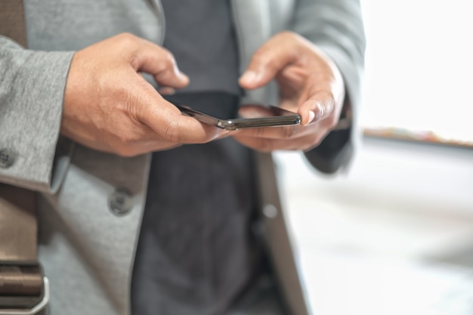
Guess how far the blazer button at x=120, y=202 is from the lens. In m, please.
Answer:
approximately 0.738m
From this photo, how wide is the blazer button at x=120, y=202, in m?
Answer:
approximately 0.023m
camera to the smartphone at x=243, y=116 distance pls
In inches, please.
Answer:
approximately 26.2in
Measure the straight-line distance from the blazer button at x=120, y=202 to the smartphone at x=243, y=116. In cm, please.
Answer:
approximately 15.4cm
